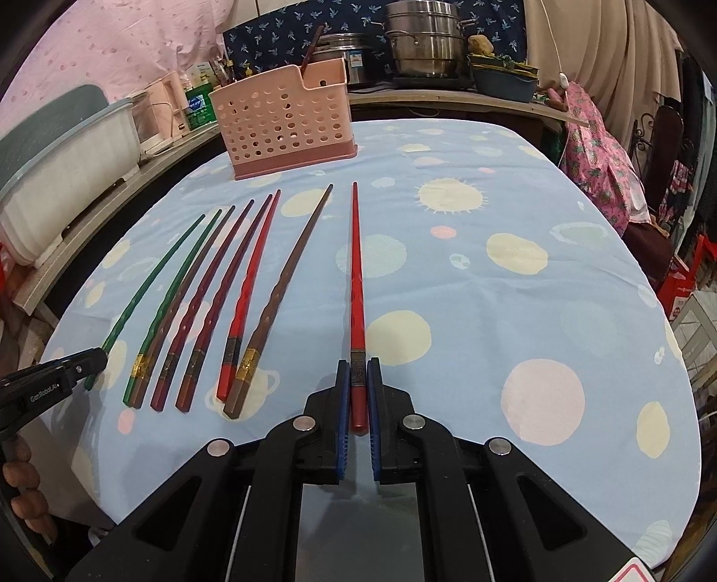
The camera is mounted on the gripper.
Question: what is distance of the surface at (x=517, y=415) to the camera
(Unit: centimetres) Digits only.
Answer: 10.4

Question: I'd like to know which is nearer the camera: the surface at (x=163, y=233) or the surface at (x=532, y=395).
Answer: surface at (x=532, y=395)

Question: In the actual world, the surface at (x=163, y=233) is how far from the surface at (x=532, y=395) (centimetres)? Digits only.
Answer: 40.9

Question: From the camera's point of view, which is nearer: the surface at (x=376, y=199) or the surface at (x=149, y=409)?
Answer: surface at (x=149, y=409)

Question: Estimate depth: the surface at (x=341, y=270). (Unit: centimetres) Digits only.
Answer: 18.4

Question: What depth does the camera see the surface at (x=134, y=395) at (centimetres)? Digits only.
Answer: 13.1

